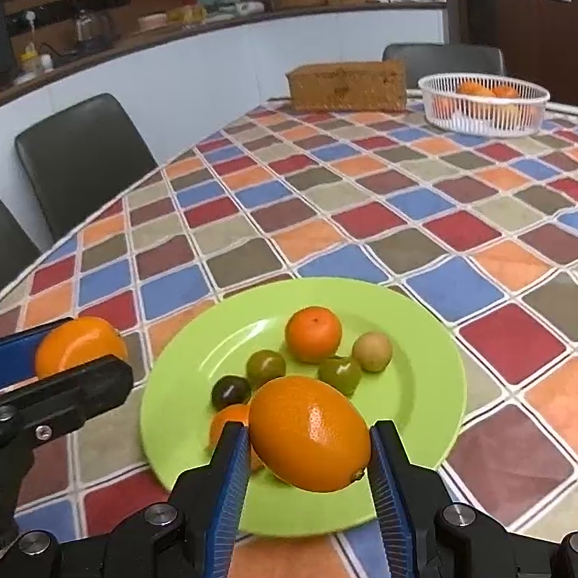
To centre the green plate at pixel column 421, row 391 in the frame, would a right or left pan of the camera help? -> Right
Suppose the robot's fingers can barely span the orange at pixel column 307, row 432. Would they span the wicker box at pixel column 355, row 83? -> No
